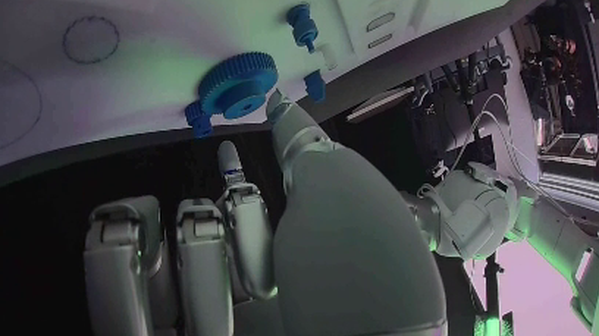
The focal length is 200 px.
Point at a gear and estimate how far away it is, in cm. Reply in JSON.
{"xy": [240, 91], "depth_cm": 12.7}
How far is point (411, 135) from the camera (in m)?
1.989
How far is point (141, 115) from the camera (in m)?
0.118
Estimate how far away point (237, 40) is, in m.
0.101
